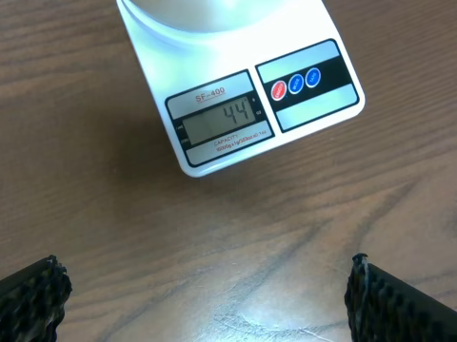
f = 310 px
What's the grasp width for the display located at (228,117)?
approximately 0.8 inches
